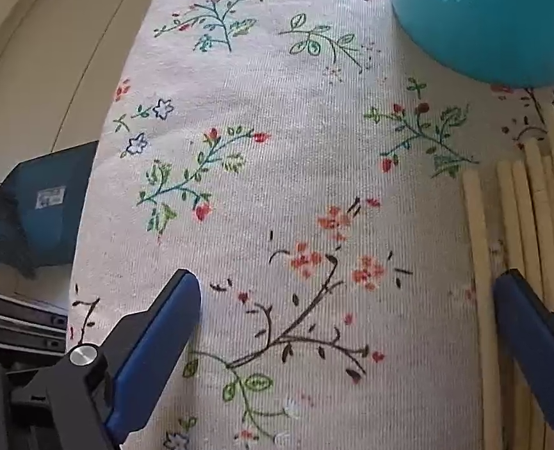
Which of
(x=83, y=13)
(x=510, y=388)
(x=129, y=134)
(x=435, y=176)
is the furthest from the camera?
(x=83, y=13)

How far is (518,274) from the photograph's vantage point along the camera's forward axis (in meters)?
0.100

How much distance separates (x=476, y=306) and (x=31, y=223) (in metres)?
0.771

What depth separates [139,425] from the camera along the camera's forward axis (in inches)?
3.08

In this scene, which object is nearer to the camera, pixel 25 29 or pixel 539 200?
pixel 539 200

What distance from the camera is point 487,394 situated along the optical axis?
9.9 centimetres

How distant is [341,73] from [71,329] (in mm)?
144

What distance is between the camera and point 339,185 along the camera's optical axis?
13.0 cm

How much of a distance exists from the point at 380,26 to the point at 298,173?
78 millimetres

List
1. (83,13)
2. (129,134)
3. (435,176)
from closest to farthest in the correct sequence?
(435,176) < (129,134) < (83,13)

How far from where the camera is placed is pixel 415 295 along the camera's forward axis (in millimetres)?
115

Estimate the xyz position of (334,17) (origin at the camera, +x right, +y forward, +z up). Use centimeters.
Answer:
(2.3, 15.4, 9.0)

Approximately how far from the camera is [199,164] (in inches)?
5.63

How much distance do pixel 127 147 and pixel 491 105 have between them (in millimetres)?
145

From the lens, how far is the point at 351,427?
10.5 cm

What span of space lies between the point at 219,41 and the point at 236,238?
9.1 cm

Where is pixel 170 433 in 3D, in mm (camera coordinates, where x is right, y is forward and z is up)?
(-37, 113, -68)

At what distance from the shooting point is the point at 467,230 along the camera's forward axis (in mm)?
118

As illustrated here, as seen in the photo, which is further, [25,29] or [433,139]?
[25,29]

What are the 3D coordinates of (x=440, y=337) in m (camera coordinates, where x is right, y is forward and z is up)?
(0.048, 0.109, -0.035)

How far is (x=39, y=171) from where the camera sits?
71.2 centimetres

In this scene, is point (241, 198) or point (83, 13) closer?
point (241, 198)

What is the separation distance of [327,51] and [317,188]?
0.197 feet
